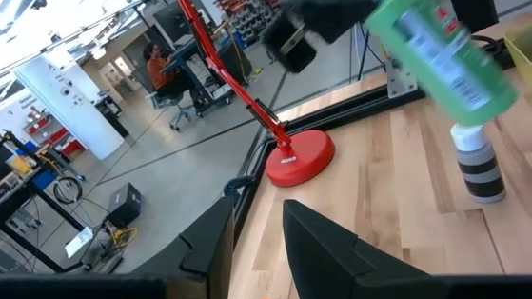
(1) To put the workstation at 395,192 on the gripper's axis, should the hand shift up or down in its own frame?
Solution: down
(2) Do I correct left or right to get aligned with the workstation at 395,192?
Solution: right
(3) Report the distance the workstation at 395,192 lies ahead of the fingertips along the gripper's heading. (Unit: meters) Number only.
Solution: 0.296
